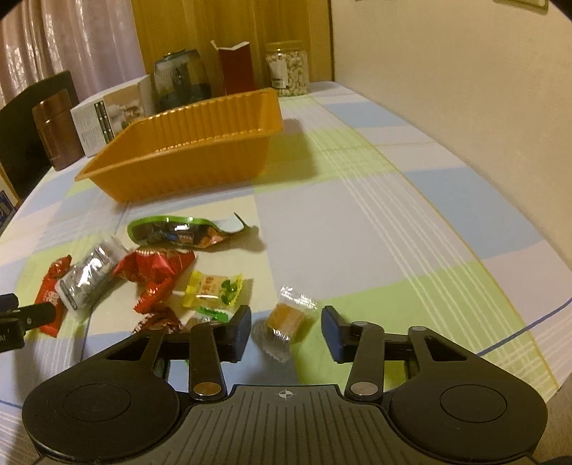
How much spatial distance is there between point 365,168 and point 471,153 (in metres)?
0.16

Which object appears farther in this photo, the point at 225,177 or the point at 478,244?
the point at 225,177

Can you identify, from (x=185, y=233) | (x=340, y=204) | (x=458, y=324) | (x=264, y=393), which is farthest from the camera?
(x=340, y=204)

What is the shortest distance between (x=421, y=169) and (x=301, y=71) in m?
0.40

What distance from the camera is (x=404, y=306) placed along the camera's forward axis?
0.561 feet

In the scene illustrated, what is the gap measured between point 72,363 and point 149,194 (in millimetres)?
225

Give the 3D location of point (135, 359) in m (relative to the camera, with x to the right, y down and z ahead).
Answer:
(-0.049, 0.037, 0.073)

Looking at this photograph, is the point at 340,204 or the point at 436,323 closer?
the point at 436,323

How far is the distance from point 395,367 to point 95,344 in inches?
8.65

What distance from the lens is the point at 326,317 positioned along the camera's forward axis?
0.12 m

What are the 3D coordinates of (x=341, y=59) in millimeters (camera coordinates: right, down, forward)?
(147, -493, 570)

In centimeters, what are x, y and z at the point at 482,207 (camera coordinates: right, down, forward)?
(21.6, -4.3, 23.4)

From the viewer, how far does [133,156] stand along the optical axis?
379mm

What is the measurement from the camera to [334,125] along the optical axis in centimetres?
40.6

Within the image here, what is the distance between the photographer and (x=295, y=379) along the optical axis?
0.15 meters

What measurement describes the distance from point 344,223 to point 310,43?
615 millimetres

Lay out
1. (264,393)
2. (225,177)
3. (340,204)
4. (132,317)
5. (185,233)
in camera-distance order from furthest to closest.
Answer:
1. (225,177)
2. (340,204)
3. (185,233)
4. (132,317)
5. (264,393)

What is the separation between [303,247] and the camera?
0.727 feet

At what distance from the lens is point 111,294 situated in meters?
0.20

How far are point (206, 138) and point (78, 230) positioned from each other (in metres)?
0.26

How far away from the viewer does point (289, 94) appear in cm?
55.0

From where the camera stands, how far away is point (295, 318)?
164mm

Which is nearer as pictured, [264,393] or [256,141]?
[264,393]
